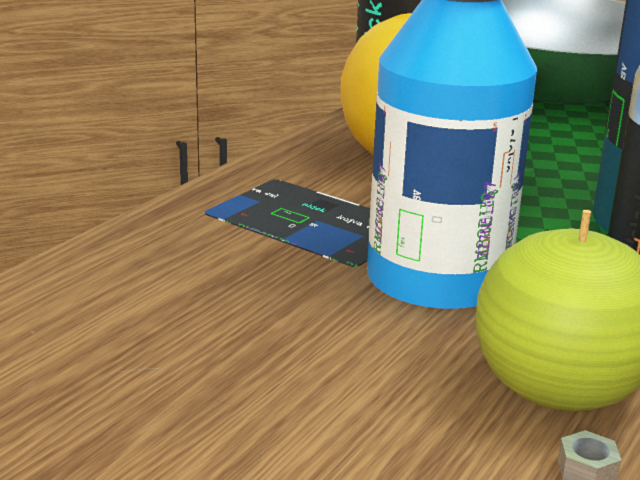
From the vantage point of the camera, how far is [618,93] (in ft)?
1.446

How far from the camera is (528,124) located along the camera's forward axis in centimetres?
37.7

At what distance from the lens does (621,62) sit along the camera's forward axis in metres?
0.437

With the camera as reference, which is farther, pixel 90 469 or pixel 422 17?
pixel 422 17

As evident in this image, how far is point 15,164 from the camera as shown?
143.0cm

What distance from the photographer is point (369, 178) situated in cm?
51.2

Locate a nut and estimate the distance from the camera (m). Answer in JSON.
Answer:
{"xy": [588, 457], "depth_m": 0.309}

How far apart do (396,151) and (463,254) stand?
0.047 meters

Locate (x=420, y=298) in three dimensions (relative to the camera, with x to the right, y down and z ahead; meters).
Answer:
(0.039, 0.023, 0.392)

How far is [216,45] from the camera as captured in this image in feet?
4.797

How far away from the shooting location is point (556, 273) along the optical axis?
309 millimetres

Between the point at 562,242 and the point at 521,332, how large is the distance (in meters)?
0.033

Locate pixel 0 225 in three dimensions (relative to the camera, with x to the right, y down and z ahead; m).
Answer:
(-0.459, -0.021, 1.459)

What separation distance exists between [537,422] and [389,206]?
102 mm

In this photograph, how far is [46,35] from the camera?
4.499ft

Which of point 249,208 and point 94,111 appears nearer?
point 249,208

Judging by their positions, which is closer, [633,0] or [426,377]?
[426,377]

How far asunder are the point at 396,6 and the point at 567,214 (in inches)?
6.19
